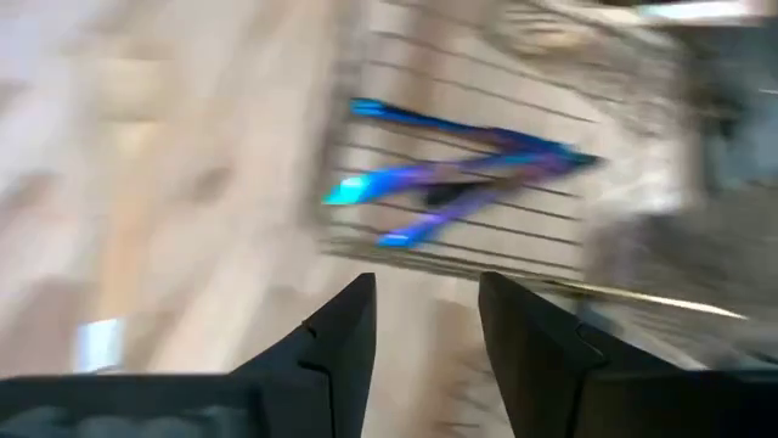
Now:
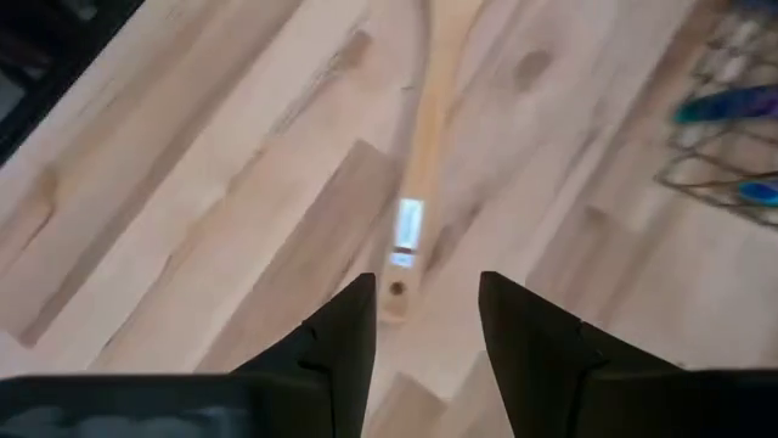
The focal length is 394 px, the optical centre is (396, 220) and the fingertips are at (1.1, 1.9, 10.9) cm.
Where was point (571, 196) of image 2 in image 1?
[257, 281]
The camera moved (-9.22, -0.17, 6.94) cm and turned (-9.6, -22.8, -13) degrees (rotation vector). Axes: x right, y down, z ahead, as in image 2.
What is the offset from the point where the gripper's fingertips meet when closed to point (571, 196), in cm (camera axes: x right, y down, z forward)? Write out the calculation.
Match in image 1: (257, 281)
Lens distortion: small
Corrected for the turn = (257, 281) rotated by (9.6, 22.8, 13) degrees = (417, 199)
Shift in x = 417 − 571 = -154 px
Pixels from centre = 417 − 396 = 21 px
Depth = (focal length × move right − pixels from centre × move ahead) / shift = (394 × (-9.22) − 21 × 6.94) / (-154) = (-3632.68 − 145.74) / (-154) = -3778.42 / (-154) = 24.5 cm
Right of the camera = (x − centre x) × depth / focal length = (571 − 396) × 24.5 / 394 = 10.9 cm
Down from the camera = (y − centre y) × depth / focal length = (196 − 220) × 24.5 / 394 = -1.5 cm
Offset = (right, down, depth) − fingertips = (10.9, -1.5, 24.5) − (1.1, 1.9, 10.9) = (9.8, -3.4, 13.6) cm
Is that point where the fingertips would close? no
